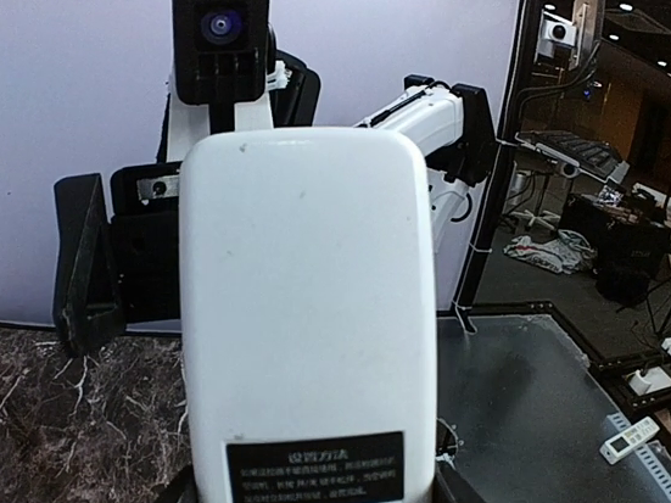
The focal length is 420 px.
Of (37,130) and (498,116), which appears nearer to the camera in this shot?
(37,130)

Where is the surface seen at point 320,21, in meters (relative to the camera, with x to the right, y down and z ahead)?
(-0.017, -0.335, 0.547)

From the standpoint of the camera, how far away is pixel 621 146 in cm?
396.2

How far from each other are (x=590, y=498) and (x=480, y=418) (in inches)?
8.38

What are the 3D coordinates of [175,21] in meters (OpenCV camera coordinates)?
(-0.056, -0.083, 0.127)

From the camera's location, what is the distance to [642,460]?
0.492m

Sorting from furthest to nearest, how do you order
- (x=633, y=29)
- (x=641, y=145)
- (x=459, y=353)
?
(x=641, y=145), (x=633, y=29), (x=459, y=353)

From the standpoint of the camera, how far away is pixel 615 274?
3028mm

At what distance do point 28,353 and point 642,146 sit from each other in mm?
5404

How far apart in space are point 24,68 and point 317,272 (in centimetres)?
69.3

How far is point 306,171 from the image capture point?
8.5cm

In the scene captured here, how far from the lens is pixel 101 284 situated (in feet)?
0.461

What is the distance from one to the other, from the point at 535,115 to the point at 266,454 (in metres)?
0.720

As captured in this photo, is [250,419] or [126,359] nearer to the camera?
[250,419]

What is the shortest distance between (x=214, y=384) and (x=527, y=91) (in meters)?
0.701

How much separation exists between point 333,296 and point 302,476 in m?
0.039

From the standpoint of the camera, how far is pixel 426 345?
86mm

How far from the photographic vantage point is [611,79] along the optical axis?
12.187 ft

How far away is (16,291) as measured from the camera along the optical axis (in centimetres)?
63.9

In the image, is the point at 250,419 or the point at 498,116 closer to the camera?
the point at 250,419

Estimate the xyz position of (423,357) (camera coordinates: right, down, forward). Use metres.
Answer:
(0.019, 0.022, 0.085)

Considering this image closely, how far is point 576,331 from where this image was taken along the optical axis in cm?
81.6

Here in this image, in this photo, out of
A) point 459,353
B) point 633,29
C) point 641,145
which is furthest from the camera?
point 641,145
